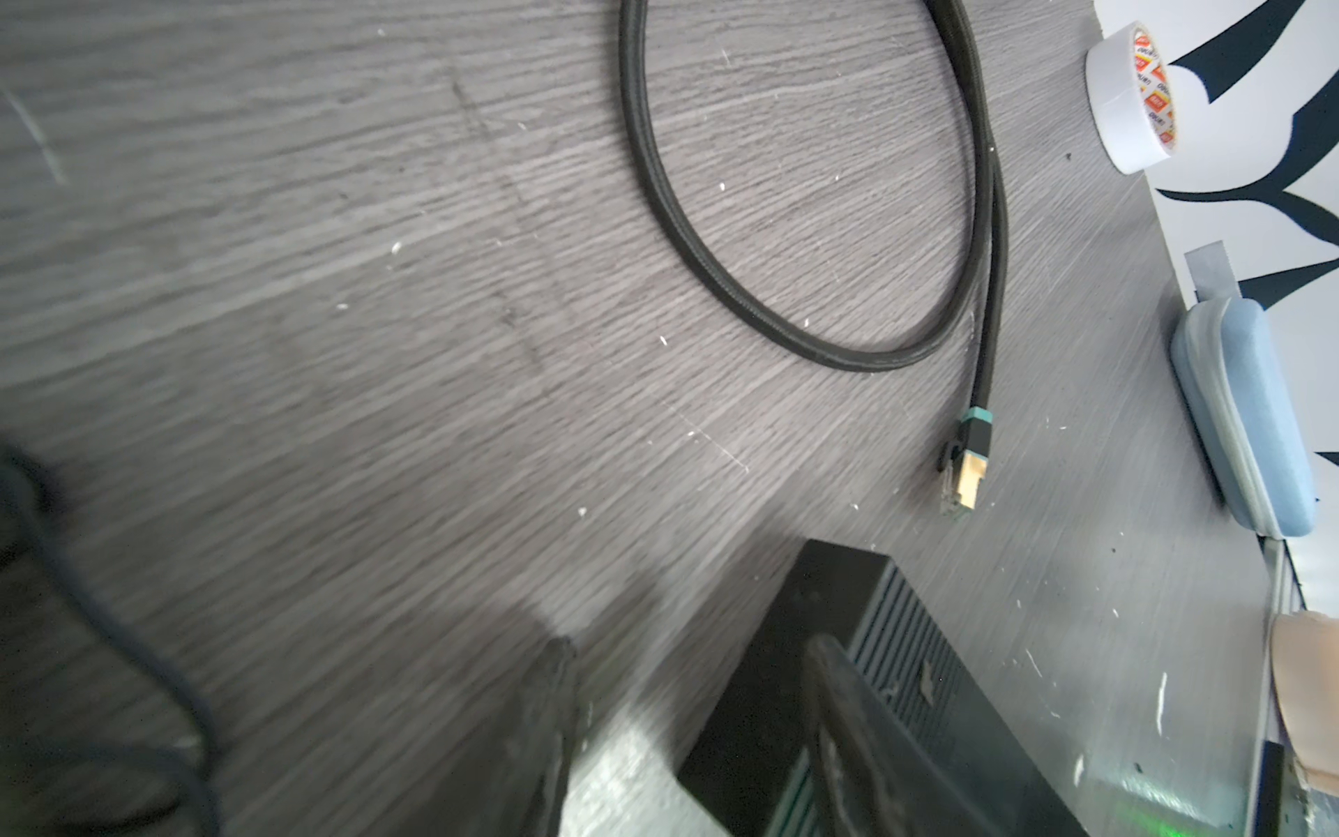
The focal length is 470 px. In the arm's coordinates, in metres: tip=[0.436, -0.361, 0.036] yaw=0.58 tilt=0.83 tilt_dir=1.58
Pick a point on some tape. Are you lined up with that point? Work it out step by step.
Tape: pixel (1130, 95)
Where the gripper would land if it went straight down: (642, 648)
Error right in the picture: about 0.338 m
Error up in the picture: about 0.278 m
Picture right, in the arm's axes = (cos(yaw), sin(yaw)) = (cos(0.58), sin(0.58)) = (0.836, 0.548)
Picture up, in the arm's axes = (-sin(yaw), cos(yaw)) = (-0.548, 0.836)
Move = error right * picture right + error up * picture up = 0.338 * (0.836, 0.548) + 0.278 * (-0.548, 0.836) = (0.130, 0.418) m
Target = tip + move = (0.436, -0.361) + (0.130, 0.418) = (0.566, 0.057) m
Distance to move = sqrt(0.130^2 + 0.418^2) = 0.438 m
Lined up (within 0.02 m)? 0.438 >= 0.02, so no
